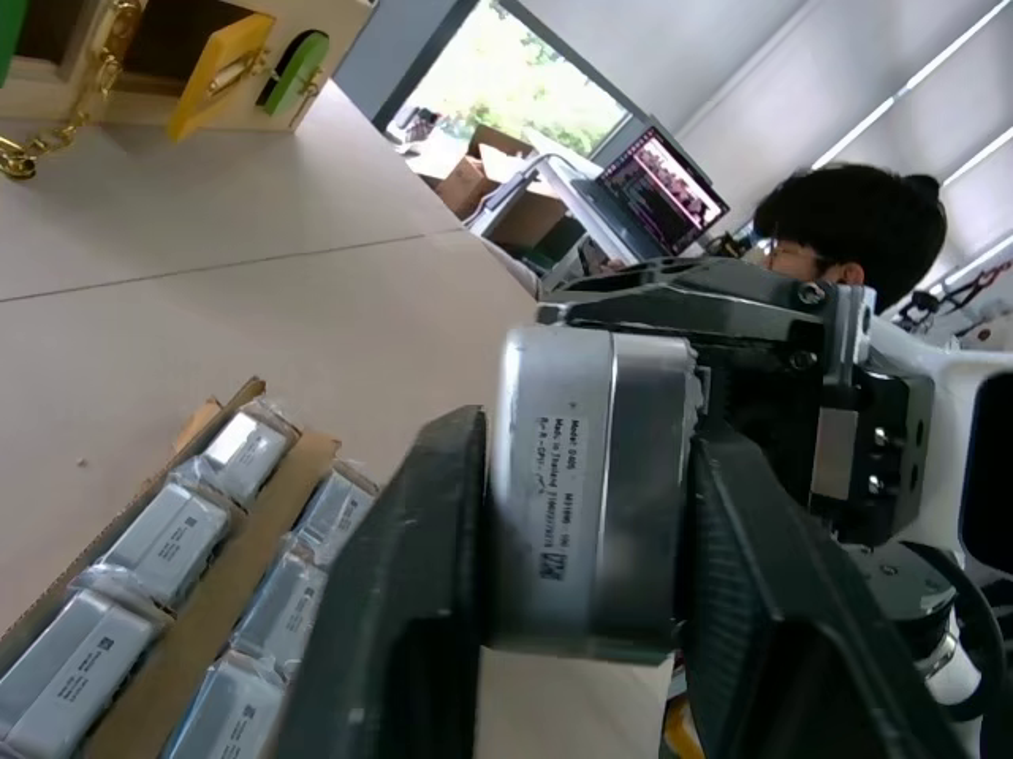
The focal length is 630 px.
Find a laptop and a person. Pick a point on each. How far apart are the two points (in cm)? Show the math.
Laptop: pixel (665, 184), depth ≈ 145.7 cm
Person: pixel (855, 223), depth ≈ 83.8 cm
Offset in the image plane ≈ 27.0 cm
Depth offset = 145.7 - 83.8 = 61.9 cm
Straight-line distance = sqrt(offset in the image plane^2 + depth offset^2) = sqrt(27.0^2 + 61.9^2) = 67.5 cm
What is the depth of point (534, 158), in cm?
141.0
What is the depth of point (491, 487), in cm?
7.7
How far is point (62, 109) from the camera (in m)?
0.331
